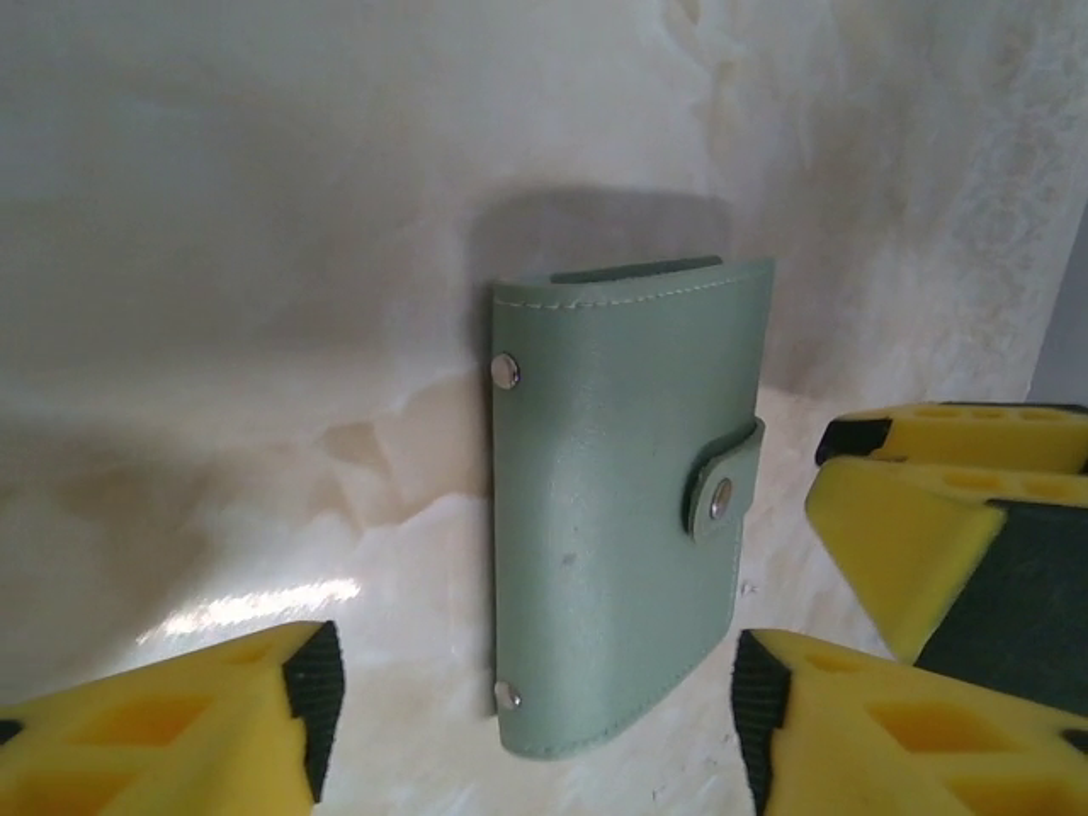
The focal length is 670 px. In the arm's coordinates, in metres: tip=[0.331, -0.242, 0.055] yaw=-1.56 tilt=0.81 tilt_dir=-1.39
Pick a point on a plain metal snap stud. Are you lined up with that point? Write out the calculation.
Plain metal snap stud: at (504, 366)
Going straight down, the gripper lands at: (377, 553)
Error right in the image ≈ 0.023 m
Error up in the image ≈ 0.033 m
Image right, in the arm's axes = (cos(yaw), sin(yaw)) = (cos(-1.56), sin(-1.56)) = (0.011, -1.000)
Image up, in the arm's axes = (-sin(yaw), cos(yaw)) = (1.000, 0.011)
Move = error right · image right + error up · image up = 0.023 · (0.011, -1.000) + 0.033 · (1.000, 0.011) = (0.033, -0.023) m
Goal = tip + move = (0.331, -0.242) + (0.033, -0.023) = (0.364, -0.265) m
Length of the move = √(0.033² + (-0.023)²) = 0.040 m
Lined up (within 0.02 m)? 0.040 ≥ 0.02, so no
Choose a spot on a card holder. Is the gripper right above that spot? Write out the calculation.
Card holder: at (629, 432)
Going straight down, the gripper lands at: (377, 553)
Error right in the image ≈ 0.044 m
Error up in the image ≈ 0.018 m
Image right, in the arm's axes = (cos(yaw), sin(yaw)) = (cos(-1.56), sin(-1.56)) = (0.011, -1.000)
Image up, in the arm's axes = (-sin(yaw), cos(yaw)) = (1.000, 0.011)
Move = error right · image right + error up · image up = 0.044 · (0.011, -1.000) + 0.018 · (1.000, 0.011) = (0.018, -0.044) m
Goal = tip + move = (0.331, -0.242) + (0.018, -0.044) = (0.349, -0.286) m
Length of the move = √(0.018² + (-0.044)²) = 0.048 m
Lined up (within 0.02 m)? 0.048 ≥ 0.02, so no
